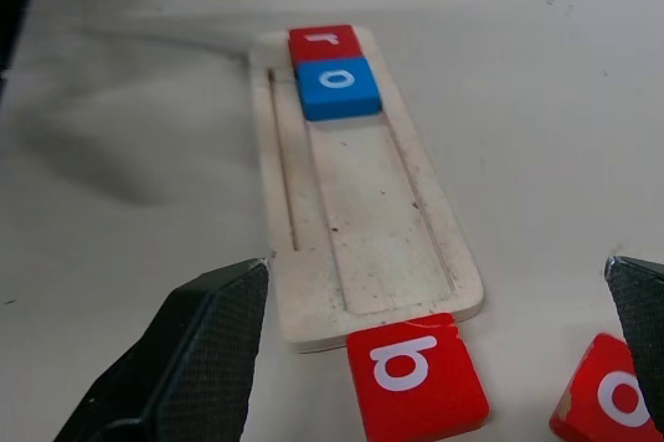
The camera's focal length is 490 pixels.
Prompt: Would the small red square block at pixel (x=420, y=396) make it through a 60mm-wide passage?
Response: Yes

